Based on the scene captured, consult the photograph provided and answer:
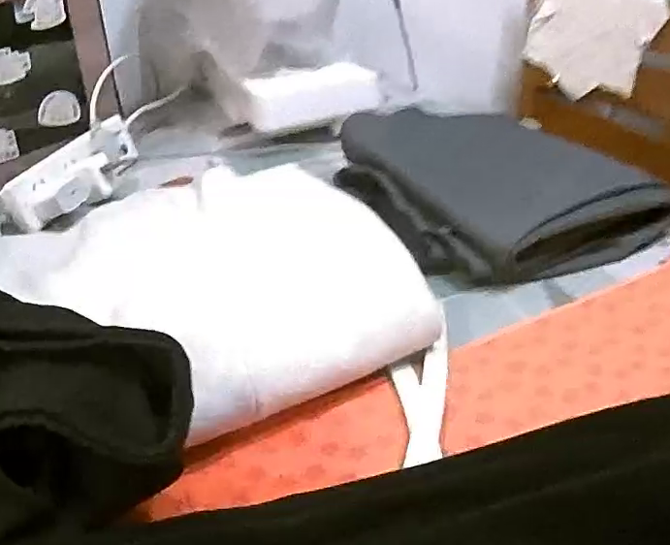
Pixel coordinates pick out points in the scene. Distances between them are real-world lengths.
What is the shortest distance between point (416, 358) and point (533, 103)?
0.949 metres

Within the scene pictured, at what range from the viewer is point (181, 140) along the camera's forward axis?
874 mm

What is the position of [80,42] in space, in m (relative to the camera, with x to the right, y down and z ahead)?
(-0.291, -0.278, 0.786)

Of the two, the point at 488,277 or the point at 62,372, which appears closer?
the point at 62,372

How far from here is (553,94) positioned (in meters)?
1.239

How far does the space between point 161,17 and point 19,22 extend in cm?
25.0

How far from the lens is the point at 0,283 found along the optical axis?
0.439 m

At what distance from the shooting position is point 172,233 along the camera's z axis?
481 mm

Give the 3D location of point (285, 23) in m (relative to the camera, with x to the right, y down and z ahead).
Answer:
(-0.052, -0.268, 0.747)

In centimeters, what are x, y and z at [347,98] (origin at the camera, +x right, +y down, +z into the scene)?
(1.3, -19.0, 77.6)

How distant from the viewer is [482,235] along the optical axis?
523mm

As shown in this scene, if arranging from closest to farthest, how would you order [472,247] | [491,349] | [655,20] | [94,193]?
[491,349] < [472,247] < [94,193] < [655,20]

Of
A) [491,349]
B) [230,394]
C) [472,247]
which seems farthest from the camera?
[472,247]

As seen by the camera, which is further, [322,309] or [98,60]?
[98,60]

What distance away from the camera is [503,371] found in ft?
1.464

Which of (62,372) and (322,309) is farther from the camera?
(322,309)

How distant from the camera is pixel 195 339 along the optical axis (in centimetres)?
39.0

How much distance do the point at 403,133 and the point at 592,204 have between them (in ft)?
0.638

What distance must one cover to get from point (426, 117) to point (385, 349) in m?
0.334

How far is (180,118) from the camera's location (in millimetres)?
936

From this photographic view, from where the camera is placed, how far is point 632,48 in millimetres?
1096

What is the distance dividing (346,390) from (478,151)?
28.1 centimetres

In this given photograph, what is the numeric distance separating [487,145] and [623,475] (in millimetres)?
372
